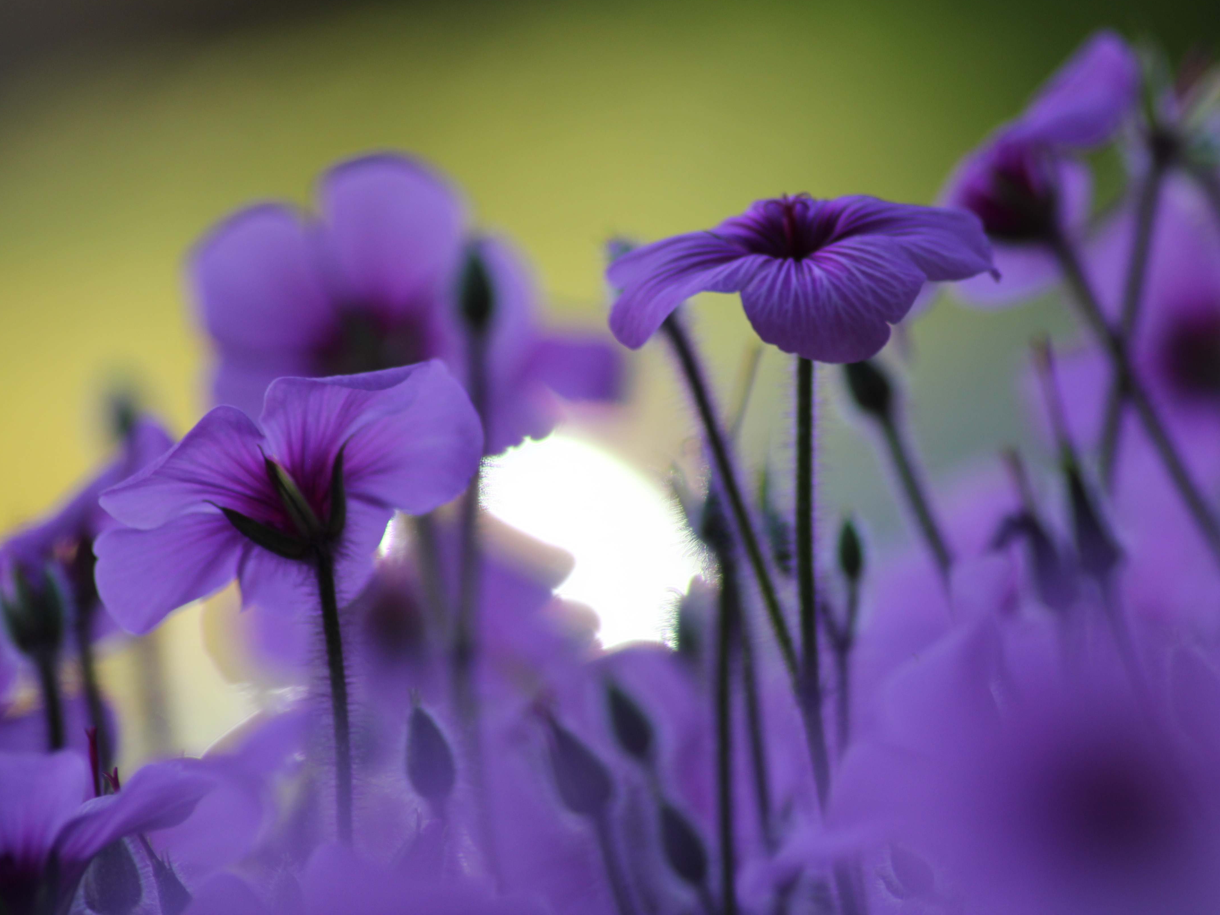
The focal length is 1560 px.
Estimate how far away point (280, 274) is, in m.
0.203
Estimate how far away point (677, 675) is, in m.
0.165
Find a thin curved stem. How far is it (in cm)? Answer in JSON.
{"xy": [807, 577], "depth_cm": 12.9}
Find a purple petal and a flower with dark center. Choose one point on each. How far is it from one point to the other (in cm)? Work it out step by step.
Purple petal: at (379, 433), depth ≈ 13.1 cm
Flower with dark center: at (805, 272), depth ≈ 12.9 cm
Difference across the image ≈ 3.8 cm
Depth difference = 13.1 − 12.9 = 0.2 cm
Straight-line distance = √(difference across the image² + depth difference²) = √(3.8² + 0.2²) = 3.8 cm
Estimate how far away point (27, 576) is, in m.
0.148
